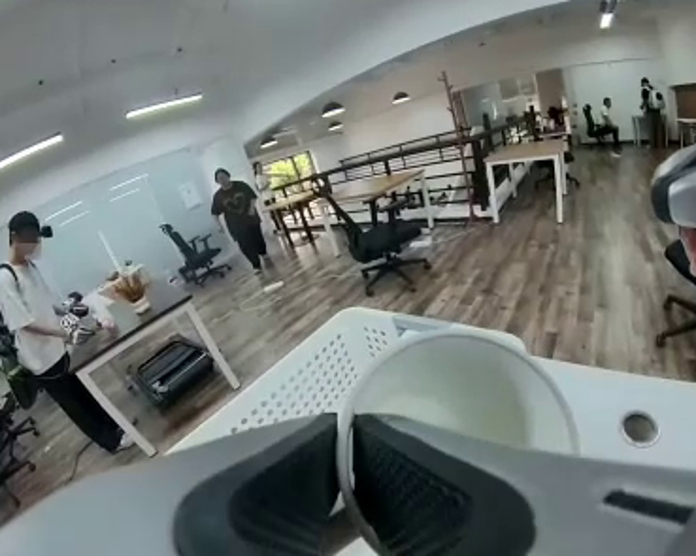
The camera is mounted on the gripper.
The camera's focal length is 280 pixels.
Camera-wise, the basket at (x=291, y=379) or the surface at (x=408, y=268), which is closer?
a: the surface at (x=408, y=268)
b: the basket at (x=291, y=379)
b: the basket at (x=291, y=379)
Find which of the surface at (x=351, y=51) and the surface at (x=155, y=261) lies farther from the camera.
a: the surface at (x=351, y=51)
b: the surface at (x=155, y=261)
b: the surface at (x=155, y=261)
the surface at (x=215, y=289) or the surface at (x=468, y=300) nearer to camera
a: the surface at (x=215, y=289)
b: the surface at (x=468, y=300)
b: the surface at (x=468, y=300)
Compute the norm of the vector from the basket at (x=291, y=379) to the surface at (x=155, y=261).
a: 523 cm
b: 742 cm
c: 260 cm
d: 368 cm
a: 523 cm
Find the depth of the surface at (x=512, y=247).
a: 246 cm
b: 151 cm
a: 246 cm
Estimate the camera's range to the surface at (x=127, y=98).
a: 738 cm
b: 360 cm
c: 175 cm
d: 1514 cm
b: 360 cm
